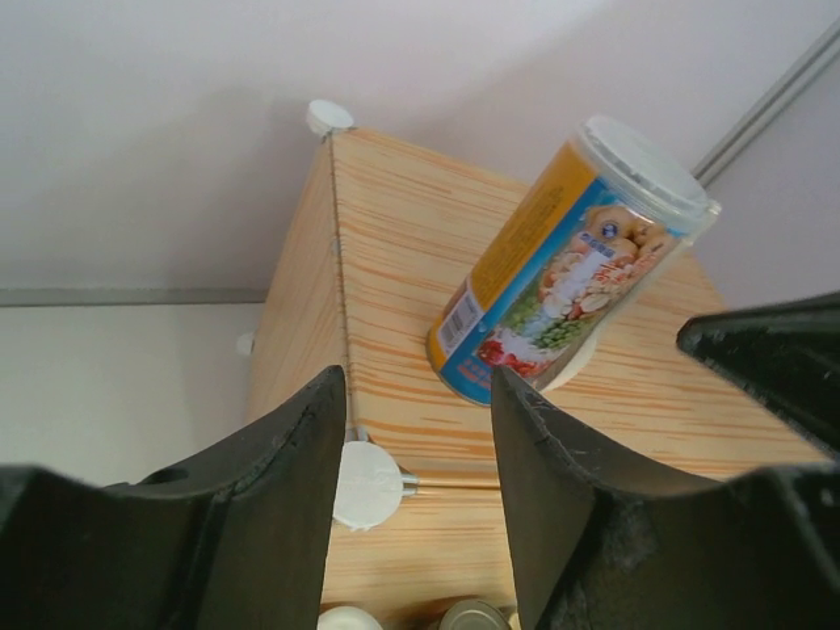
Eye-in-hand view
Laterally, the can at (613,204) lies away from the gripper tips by 7.6cm right.
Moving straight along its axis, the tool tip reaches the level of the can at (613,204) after 7.8cm.
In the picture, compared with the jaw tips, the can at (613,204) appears higher.
